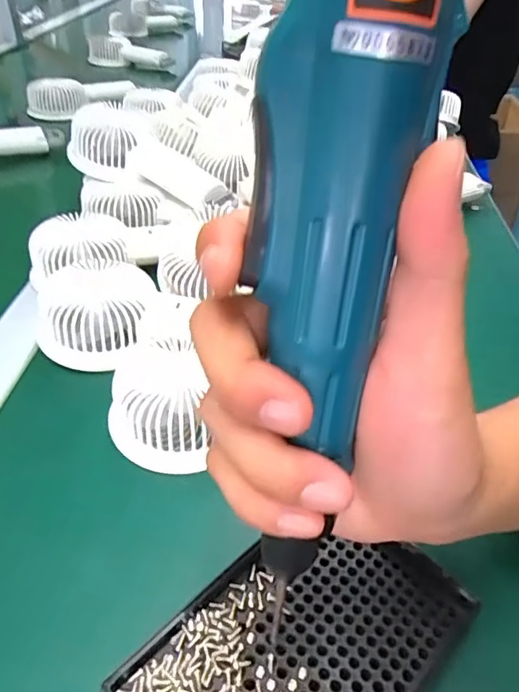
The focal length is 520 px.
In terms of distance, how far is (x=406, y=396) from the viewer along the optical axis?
14.8 centimetres

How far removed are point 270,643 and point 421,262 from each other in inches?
6.85

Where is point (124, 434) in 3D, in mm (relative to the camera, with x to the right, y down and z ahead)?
(-79, 52, 305)

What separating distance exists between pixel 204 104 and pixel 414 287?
0.577 meters

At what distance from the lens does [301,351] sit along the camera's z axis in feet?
0.483

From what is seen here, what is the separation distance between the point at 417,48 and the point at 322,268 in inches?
2.12

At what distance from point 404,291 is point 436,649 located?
0.170 metres

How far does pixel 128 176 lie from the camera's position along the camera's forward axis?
483 mm

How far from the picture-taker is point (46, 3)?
1.448m

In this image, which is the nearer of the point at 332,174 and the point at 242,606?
the point at 332,174

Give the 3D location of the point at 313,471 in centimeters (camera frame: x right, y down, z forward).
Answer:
(1.6, 3.7, 15.3)

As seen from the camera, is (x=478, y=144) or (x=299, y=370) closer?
(x=299, y=370)

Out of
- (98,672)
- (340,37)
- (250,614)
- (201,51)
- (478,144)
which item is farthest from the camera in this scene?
(478,144)

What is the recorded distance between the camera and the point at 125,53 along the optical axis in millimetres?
943

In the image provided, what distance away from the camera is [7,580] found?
0.429 m

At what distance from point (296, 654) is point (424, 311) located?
161mm

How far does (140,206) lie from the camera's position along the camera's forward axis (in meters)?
0.478

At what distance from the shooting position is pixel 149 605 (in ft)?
1.520

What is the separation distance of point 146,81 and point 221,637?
99.7 centimetres

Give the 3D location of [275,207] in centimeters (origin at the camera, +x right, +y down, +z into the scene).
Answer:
(0.4, -3.6, 13.5)

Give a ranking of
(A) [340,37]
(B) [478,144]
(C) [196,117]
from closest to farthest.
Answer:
(A) [340,37] < (C) [196,117] < (B) [478,144]

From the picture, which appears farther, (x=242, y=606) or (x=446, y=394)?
(x=242, y=606)

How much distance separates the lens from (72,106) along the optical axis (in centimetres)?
74.0
